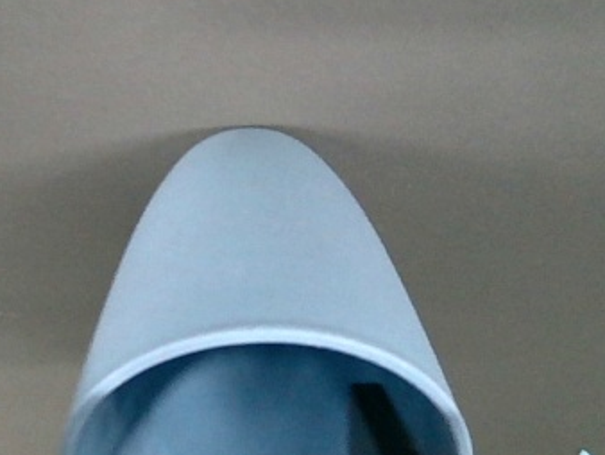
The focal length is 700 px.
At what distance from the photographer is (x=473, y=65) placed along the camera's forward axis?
0.673 ft

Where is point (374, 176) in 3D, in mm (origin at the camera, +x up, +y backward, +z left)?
(16, -222, -22)

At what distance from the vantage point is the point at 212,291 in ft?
0.425

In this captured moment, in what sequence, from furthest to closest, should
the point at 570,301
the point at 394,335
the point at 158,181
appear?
1. the point at 570,301
2. the point at 158,181
3. the point at 394,335

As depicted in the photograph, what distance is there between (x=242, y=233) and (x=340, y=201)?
1.74 inches

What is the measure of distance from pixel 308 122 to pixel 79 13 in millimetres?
74

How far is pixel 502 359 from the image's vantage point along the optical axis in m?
0.268

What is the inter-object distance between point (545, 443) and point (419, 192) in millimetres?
131

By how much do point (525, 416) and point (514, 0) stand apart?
0.538 feet

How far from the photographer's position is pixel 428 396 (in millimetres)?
141

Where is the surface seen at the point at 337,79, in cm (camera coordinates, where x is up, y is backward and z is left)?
(4.3, -20.3, -1.0)

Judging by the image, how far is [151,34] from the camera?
0.191m

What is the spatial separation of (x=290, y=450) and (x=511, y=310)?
0.112 metres

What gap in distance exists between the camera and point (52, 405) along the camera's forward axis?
26.5 centimetres

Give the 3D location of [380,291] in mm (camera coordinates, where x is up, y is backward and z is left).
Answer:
(-13, -147, -15)

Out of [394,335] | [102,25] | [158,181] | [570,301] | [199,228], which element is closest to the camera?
[394,335]

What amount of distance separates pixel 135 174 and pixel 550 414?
18.5 centimetres

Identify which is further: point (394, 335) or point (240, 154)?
point (240, 154)

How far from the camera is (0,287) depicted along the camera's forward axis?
0.233 m

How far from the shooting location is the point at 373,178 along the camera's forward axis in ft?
0.729

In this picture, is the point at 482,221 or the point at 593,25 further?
the point at 482,221

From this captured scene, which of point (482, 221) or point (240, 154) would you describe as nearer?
point (240, 154)

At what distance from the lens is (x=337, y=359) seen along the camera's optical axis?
0.637 ft
